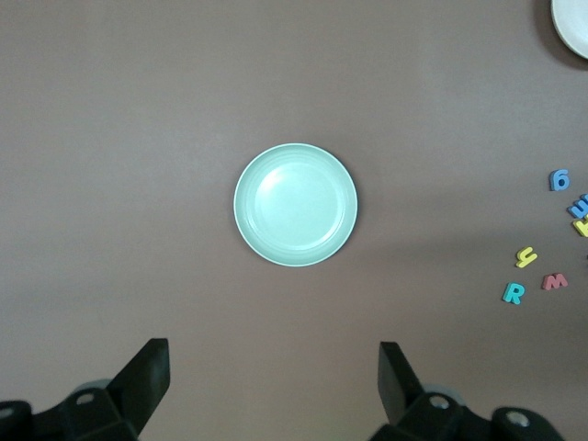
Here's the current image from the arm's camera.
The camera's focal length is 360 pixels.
Q: in the gripper's frame, how should the end effector translate to align with the plate seen at x=295, y=207, in m? Round it.
0.01 right / 0.05 up
From the fingertips, how far forward (along the gripper axis) is the plate seen at x=295, y=207, in m? Round it. Leave out the unit.
0.44
